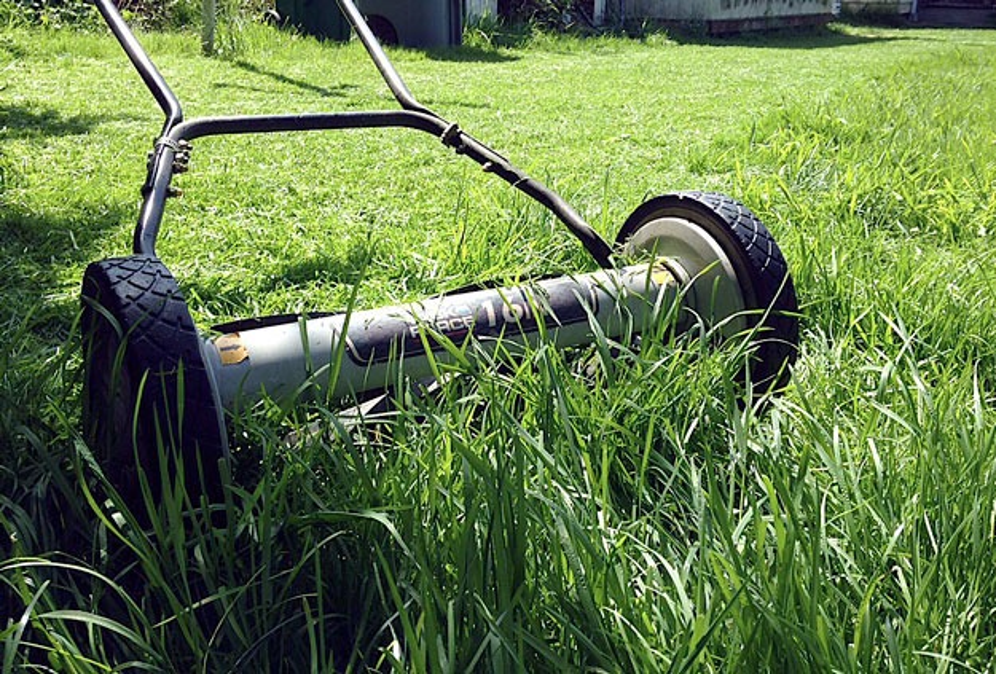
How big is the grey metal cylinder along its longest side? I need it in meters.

Estimated 0.40 m.

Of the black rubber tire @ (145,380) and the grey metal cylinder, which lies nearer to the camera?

The closer one is the black rubber tire.

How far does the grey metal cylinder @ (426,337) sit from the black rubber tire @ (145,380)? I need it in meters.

Just about 0.27 m.

